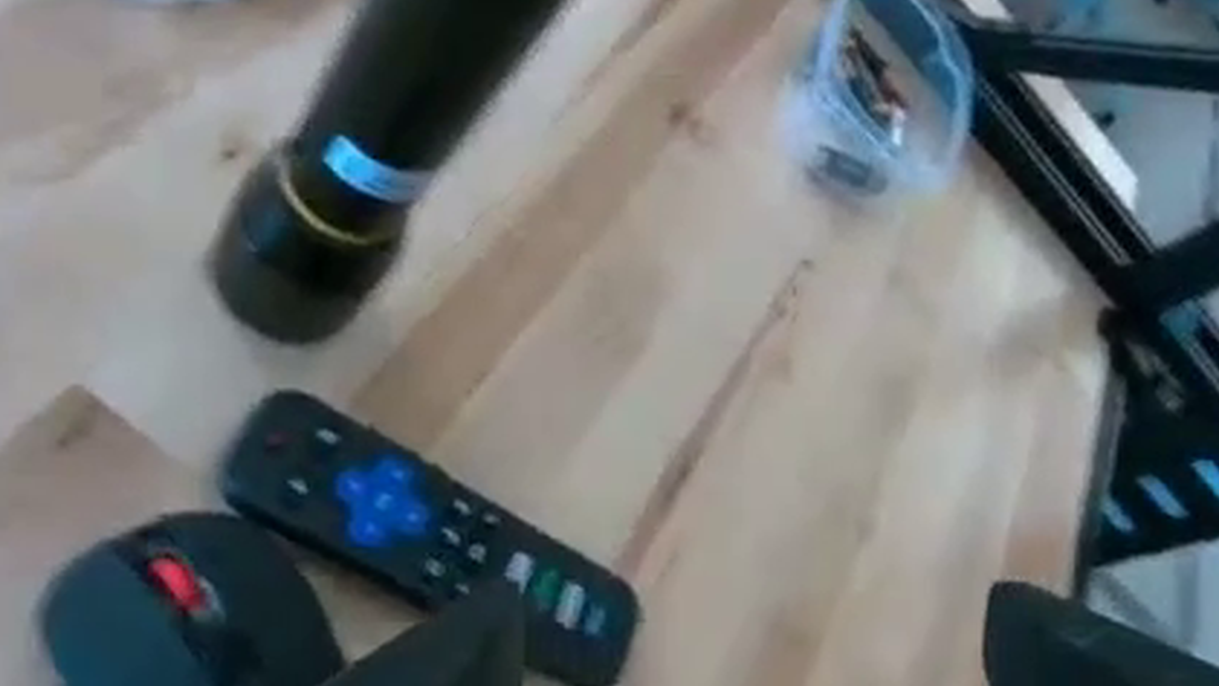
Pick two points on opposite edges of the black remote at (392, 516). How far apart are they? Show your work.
Real size: about 13.9 cm
Endpoints: (241, 436), (630, 642)
Apparent size = sqrt((630 - 241)^2 + (642 - 436)^2) = 440 px
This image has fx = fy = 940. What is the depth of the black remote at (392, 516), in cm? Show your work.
Depth = focal length * real size / apparent size = 940 * 13.9 / 440 = 29.7 cm
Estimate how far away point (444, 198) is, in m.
0.352
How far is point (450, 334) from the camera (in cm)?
33.5
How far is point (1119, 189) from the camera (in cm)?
72.7
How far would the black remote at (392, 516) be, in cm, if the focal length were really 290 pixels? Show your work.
Depth = focal length * real size / apparent size = 290 * 13.9 / 440 = 9.2 cm
